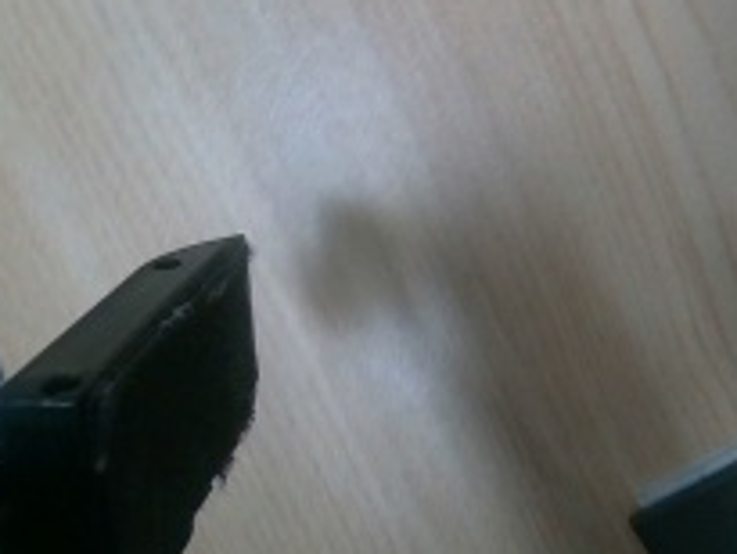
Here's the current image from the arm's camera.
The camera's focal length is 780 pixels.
1. Can you tell if the point at column 16, row 106 is more than 30 cm away from the camera? (yes/no)
No.
2. please estimate depth for the point at column 364, row 401
Answer in a sentence.
The depth is 12.3 cm.
3. How far does the camera sit from the point at column 519, row 170? Tell me briefly.
About 10.9 cm.
